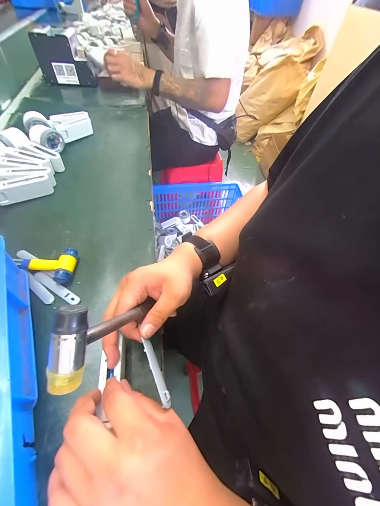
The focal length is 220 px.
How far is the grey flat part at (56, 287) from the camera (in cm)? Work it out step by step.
Edge pixels: (37, 272), (77, 304)
True size ≈ 8.2 cm
Size in pixels = √((77 − 37)² + (304 − 272)²) = 51 px
Depth = focal length × true size ÷ size in pixels = 220 × 8.2 ÷ 51 = 35.4 cm
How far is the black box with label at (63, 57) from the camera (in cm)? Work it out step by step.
Edge pixels: (28, 32), (97, 86)
True size ≈ 30.6 cm
Size in pixels = √((97 − 28)² + (86 − 32)²) = 88 px
Depth = focal length × true size ÷ size in pixels = 220 × 30.6 ÷ 88 = 76.5 cm
